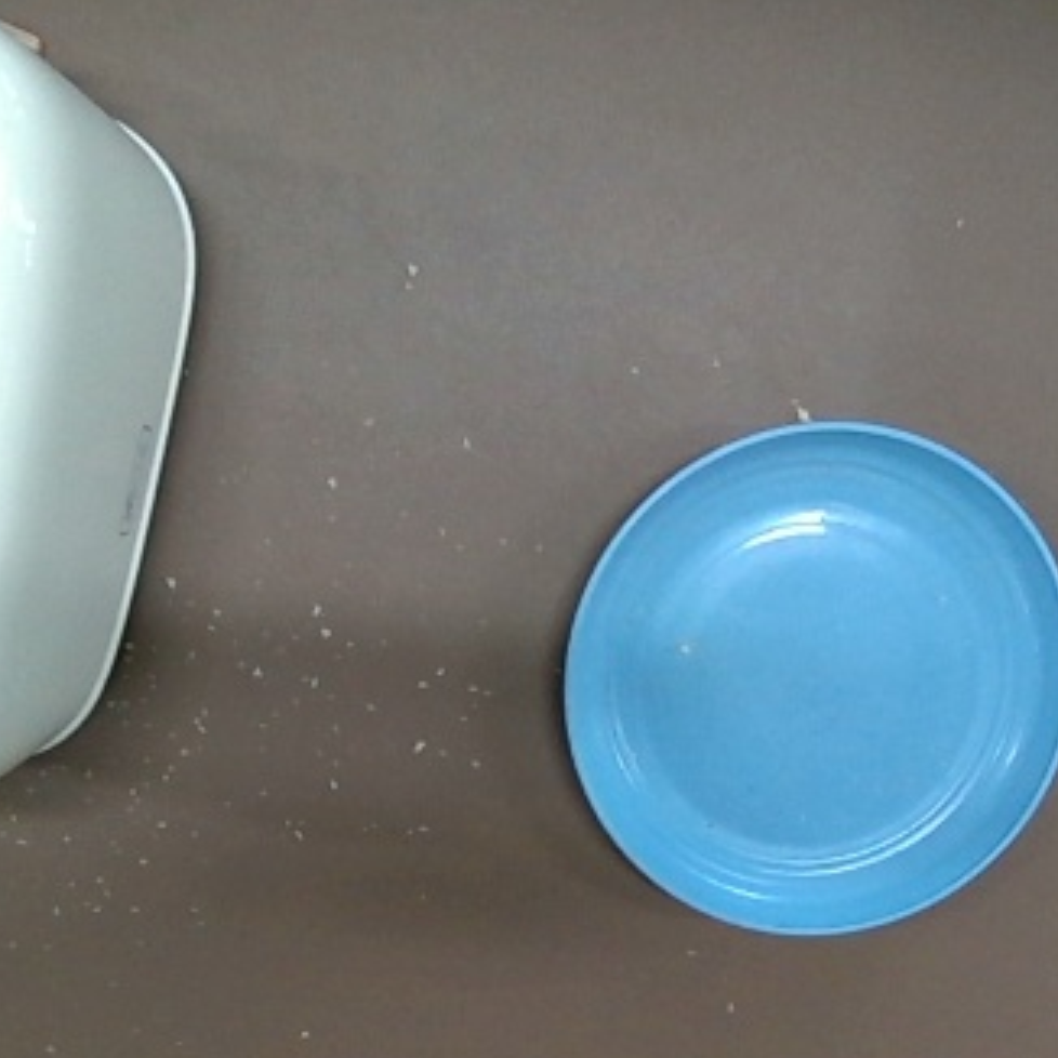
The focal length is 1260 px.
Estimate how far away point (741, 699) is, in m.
0.492
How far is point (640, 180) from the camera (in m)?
0.459
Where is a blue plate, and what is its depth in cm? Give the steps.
Position in the image: (819, 673)
Edges: (821, 426), (821, 933)
Size in the image = 933 - 426 = 507 px
Actual size: about 19.7 cm
Distance = focal length * actual size / size in the image = 1260 * 19.7 / 507 = 49.0 cm
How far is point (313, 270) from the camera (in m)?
0.452
